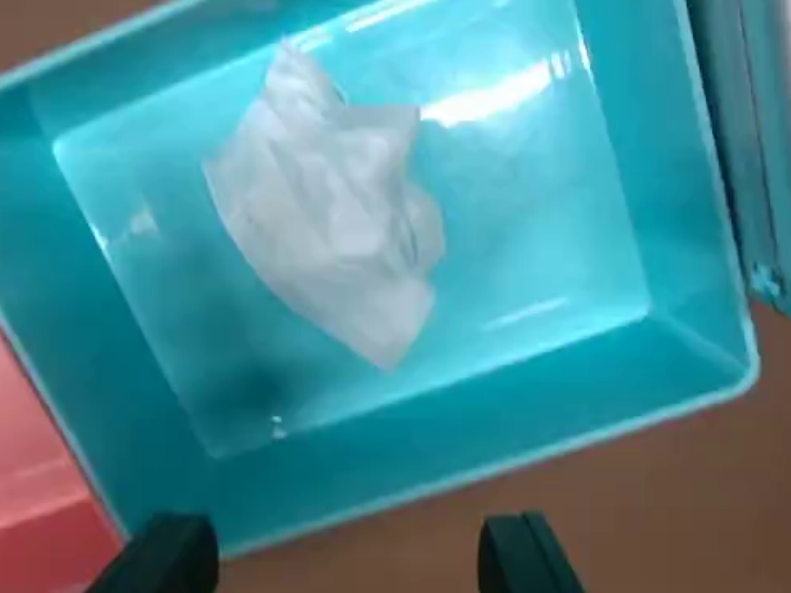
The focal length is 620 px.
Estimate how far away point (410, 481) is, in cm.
31.2
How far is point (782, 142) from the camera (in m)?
0.214
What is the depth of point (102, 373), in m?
0.337
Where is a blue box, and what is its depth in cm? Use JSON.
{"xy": [513, 423], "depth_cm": 32.7}
